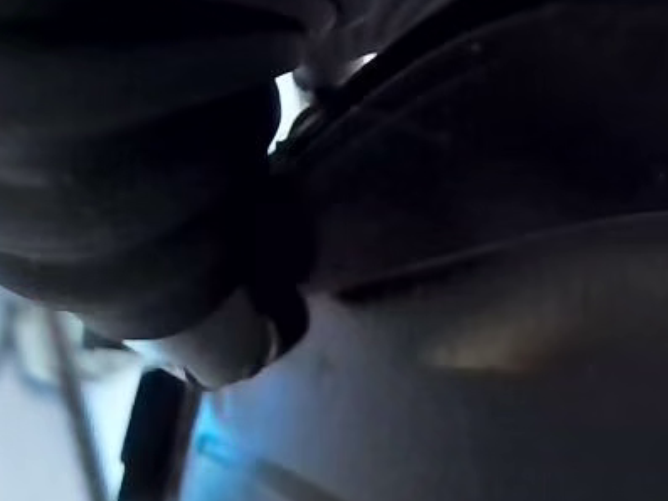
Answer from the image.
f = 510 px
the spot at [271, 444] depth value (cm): 8.5
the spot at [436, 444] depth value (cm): 8.4
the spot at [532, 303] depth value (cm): 7.0
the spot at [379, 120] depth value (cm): 8.2
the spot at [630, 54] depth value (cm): 8.0
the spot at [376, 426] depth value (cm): 7.7
